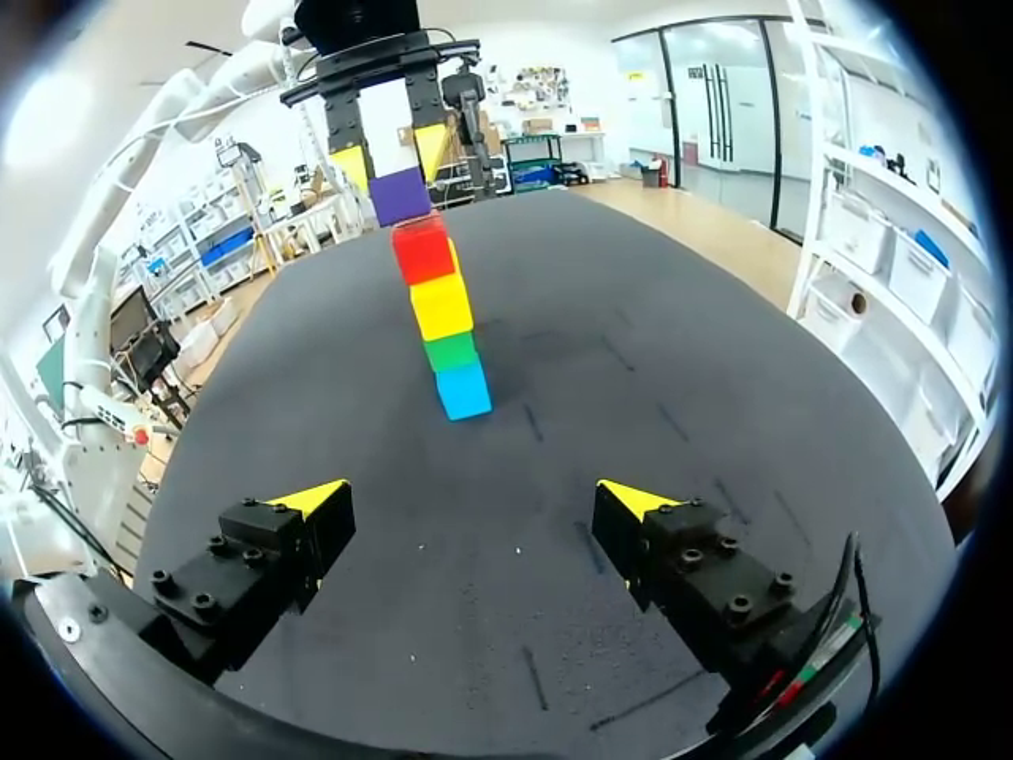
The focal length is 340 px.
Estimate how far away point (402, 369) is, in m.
0.28
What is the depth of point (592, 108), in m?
3.51
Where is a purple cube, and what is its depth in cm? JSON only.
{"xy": [399, 193], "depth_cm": 16.9}
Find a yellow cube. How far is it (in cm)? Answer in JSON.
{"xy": [440, 307], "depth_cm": 18.3}
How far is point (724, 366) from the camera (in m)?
0.21
